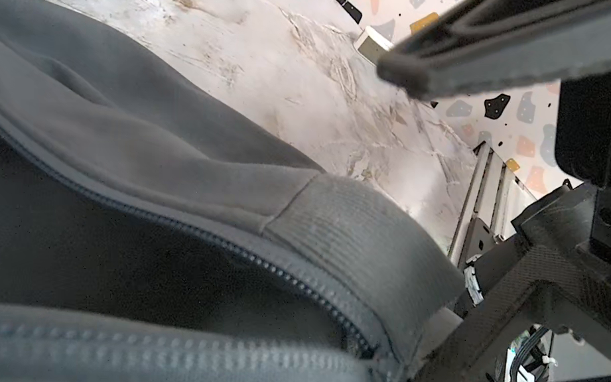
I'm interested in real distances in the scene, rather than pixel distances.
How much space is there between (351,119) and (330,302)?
38.9cm

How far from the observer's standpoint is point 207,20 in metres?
0.416

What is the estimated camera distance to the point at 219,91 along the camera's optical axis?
372mm

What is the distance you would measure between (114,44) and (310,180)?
0.237 m

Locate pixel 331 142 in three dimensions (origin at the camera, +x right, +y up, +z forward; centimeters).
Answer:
(2.7, 4.1, 42.2)

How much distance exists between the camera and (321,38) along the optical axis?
53.0 centimetres

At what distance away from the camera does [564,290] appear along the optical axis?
0.122m

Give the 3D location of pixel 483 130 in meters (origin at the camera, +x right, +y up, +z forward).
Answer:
(0.283, 0.087, 0.671)

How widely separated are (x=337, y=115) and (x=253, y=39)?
105 mm

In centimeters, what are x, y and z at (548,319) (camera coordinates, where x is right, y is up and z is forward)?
(7.7, -3.8, 13.1)

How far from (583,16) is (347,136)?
38.7cm

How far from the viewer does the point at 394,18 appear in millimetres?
672

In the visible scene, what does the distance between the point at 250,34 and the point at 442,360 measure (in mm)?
389

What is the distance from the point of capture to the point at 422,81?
0.062 meters

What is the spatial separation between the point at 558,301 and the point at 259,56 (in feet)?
1.185

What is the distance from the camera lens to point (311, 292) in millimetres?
92

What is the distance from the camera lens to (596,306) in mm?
114

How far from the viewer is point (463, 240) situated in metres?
0.468
